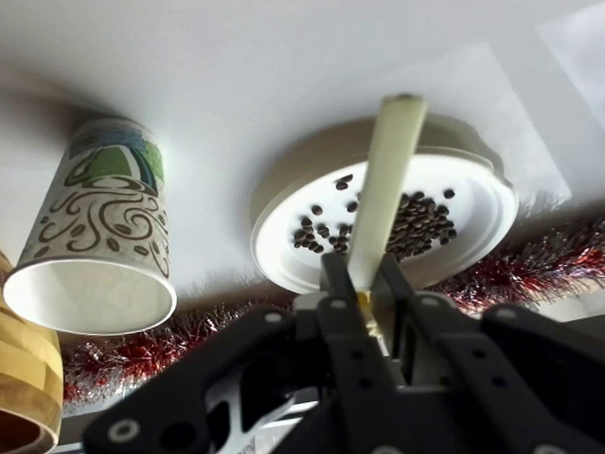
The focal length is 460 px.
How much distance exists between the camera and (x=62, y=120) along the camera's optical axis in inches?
11.09

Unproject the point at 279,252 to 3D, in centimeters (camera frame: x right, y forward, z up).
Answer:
(-2.1, 41.5, -2.3)

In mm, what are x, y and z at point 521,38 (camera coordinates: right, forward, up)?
(124, 271, 107)

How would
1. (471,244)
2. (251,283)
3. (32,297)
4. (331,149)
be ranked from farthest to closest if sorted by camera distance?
(251,283)
(471,244)
(331,149)
(32,297)

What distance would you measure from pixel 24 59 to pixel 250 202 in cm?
18.1

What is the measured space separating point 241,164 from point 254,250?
8.8 centimetres

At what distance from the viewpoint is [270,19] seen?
0.244 metres

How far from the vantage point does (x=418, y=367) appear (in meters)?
0.124

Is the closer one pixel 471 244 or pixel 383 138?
pixel 383 138

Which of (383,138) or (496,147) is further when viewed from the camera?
(496,147)

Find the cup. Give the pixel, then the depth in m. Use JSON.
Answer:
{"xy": [96, 221], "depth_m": 0.227}

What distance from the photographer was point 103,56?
0.250 m

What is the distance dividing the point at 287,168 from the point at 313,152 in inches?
0.91

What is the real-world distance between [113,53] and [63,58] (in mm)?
28

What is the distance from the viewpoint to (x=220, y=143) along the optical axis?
0.313 m

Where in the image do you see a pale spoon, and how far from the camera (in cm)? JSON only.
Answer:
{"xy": [384, 183], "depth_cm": 13.6}

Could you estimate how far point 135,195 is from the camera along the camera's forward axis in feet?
0.822

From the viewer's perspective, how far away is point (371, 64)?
0.274m

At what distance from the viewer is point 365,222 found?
0.474 ft
